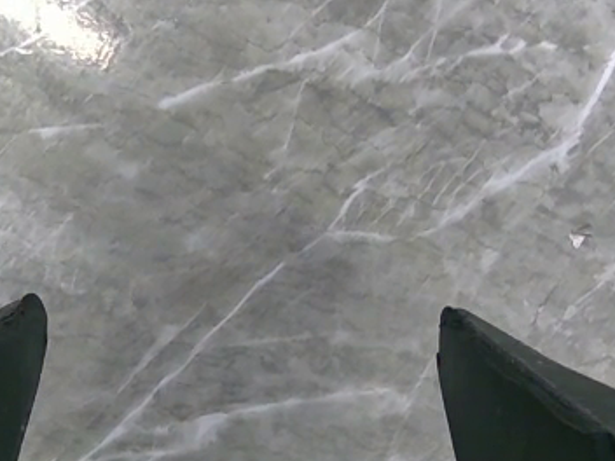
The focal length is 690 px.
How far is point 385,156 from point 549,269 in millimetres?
99

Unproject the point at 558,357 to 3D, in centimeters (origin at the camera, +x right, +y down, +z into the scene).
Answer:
(11.8, 6.0, 32.8)

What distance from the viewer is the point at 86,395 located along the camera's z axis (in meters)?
0.26

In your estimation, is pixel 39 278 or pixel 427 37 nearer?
pixel 39 278

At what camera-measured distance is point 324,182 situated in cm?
27.5

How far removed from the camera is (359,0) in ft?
0.87

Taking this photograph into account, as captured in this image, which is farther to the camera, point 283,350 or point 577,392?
point 283,350

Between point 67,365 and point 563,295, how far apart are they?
22.1cm

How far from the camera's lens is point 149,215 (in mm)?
255

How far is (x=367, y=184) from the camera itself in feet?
0.92

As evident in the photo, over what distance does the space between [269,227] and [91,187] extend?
0.230 ft

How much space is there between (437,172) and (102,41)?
0.470 ft

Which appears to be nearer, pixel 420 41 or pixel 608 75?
pixel 420 41

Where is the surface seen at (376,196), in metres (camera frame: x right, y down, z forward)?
(0.028, -0.014, 0.283)

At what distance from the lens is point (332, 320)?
0.29m

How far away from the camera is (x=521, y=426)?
0.10 metres

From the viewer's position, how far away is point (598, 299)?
1.081ft

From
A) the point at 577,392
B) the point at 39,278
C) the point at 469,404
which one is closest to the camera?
the point at 577,392

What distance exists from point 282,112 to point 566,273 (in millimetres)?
155

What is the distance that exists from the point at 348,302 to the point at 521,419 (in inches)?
7.35

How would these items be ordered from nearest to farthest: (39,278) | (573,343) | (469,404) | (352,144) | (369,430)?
1. (469,404)
2. (39,278)
3. (352,144)
4. (369,430)
5. (573,343)

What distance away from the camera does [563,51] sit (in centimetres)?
29.8

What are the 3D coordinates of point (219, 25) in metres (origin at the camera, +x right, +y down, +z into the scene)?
(-0.032, -0.075, 0.250)
